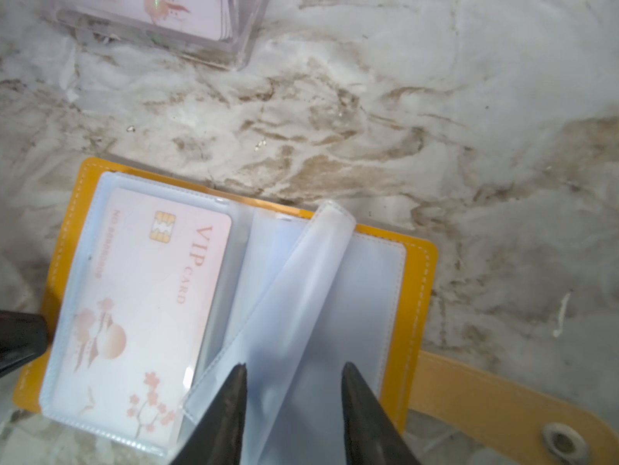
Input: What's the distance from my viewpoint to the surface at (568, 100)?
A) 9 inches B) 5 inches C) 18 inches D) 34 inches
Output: B)
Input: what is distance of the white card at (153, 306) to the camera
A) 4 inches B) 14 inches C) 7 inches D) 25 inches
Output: A)
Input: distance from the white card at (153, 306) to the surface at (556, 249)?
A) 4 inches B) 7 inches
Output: B)
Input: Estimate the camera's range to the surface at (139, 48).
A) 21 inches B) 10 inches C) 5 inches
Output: C)
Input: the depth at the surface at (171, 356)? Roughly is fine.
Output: 4 inches
